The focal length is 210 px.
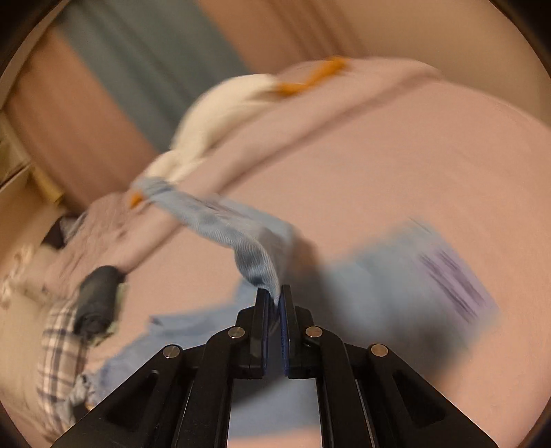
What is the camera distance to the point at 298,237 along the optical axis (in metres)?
0.282

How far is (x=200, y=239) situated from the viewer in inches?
17.47

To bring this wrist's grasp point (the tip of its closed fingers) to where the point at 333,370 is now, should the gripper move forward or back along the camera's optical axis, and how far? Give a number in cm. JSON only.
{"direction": "back", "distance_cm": 7.3}

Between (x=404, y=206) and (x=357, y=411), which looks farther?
(x=404, y=206)

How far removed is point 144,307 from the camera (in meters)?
0.415

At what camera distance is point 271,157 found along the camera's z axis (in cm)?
47.2

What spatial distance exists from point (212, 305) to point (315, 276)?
6.47 inches

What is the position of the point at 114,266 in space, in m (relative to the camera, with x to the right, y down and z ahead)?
(-0.534, 0.102, 0.549)

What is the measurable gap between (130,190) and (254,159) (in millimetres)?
1068

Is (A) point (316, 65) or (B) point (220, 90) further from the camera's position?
(A) point (316, 65)

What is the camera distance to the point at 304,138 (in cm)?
44.7

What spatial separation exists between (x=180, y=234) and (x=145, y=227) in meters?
0.140

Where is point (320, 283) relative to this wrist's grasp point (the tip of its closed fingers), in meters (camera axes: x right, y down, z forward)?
(0.044, 0.013, 0.088)

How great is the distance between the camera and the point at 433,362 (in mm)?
100

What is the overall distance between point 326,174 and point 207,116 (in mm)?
452

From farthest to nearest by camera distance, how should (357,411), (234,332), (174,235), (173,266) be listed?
1. (174,235)
2. (173,266)
3. (234,332)
4. (357,411)

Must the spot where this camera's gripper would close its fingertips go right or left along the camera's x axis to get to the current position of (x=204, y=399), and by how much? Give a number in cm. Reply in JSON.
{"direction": "left", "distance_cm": 2.1}

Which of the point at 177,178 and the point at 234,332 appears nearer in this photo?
the point at 234,332

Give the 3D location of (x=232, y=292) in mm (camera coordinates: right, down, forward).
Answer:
(-64, 80, 293)

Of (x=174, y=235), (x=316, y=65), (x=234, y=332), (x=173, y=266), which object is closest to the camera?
(x=234, y=332)

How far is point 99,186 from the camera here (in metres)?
1.036

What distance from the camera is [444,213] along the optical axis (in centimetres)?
17.9

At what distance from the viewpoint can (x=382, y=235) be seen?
0.211m

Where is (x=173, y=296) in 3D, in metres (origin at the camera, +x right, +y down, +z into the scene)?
(-0.205, 0.119, 0.374)

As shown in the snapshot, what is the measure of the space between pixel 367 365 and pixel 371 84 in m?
0.558

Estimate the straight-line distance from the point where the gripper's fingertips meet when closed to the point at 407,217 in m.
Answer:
0.171

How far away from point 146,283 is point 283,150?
0.482 m
